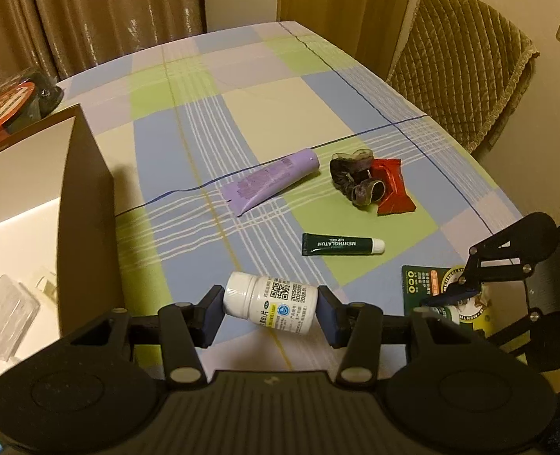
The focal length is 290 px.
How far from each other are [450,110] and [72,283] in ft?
3.124

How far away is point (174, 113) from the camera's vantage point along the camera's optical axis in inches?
15.28

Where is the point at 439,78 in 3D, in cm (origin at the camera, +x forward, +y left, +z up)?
(71.8, -49.5, 45.3)

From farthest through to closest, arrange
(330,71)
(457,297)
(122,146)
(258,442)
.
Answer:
(330,71)
(122,146)
(457,297)
(258,442)

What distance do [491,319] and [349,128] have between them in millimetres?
309

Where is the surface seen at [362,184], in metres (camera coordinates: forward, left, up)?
(0.286, -0.084, 0.043)

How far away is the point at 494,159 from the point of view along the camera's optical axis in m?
0.730

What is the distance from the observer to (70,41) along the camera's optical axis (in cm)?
92.2

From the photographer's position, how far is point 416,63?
76.7 centimetres

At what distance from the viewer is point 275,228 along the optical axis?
29.3 cm

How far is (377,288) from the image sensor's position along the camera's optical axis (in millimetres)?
263

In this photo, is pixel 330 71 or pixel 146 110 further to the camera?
pixel 330 71

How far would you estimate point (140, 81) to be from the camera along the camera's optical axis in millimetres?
440

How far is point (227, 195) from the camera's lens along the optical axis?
31.0 cm

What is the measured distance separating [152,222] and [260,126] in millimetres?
193

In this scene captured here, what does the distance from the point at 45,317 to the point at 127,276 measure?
110 millimetres

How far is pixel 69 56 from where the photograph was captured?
97.3 centimetres

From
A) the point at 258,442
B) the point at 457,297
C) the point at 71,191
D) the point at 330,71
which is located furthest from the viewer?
the point at 330,71

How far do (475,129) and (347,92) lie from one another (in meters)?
0.504

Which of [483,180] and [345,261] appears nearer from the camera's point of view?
[345,261]

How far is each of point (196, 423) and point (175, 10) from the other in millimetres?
1594

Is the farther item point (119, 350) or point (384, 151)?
point (384, 151)

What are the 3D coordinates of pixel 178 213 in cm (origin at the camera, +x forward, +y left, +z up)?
(29.6, 10.7, 1.5)
